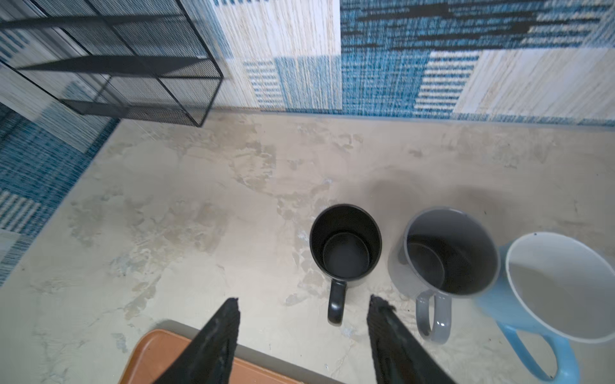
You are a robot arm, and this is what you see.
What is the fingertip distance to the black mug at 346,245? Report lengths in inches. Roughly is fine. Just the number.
10
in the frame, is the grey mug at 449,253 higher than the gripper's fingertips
yes
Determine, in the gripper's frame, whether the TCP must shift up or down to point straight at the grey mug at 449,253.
down
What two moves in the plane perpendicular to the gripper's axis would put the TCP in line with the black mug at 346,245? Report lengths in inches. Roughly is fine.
3 right and 5 down
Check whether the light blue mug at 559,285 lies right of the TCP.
yes
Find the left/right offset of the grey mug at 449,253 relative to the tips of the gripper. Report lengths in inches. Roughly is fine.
7 right
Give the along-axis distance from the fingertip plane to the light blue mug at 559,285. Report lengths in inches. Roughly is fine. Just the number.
4
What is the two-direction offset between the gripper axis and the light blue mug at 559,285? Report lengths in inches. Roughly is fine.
10 right and 4 down
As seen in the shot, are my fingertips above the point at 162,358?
yes
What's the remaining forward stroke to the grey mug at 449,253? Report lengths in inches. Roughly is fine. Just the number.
6
